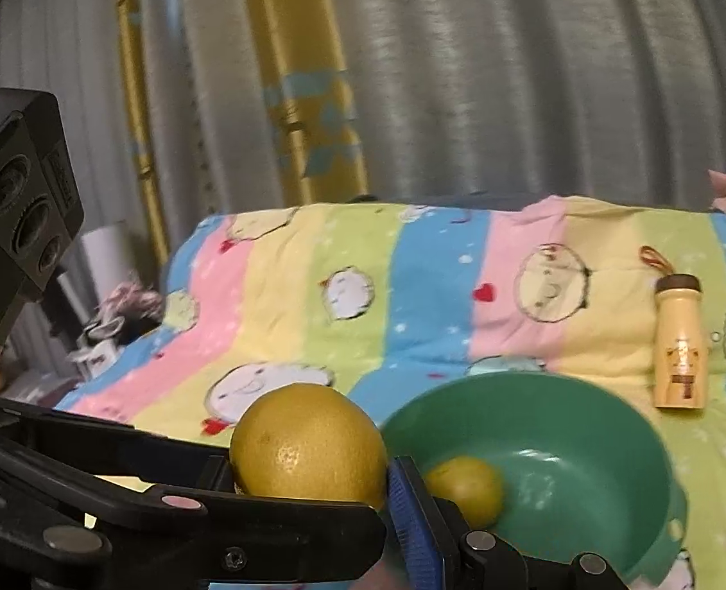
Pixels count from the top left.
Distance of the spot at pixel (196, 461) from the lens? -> Approximately 12.8 centimeters.
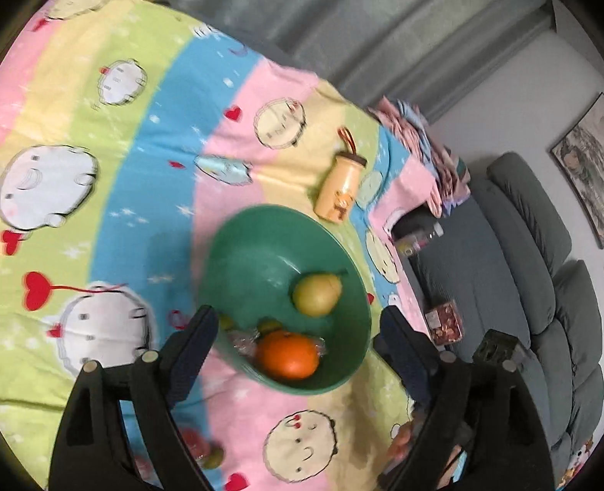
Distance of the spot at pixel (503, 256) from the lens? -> Approximately 64.6 centimeters.
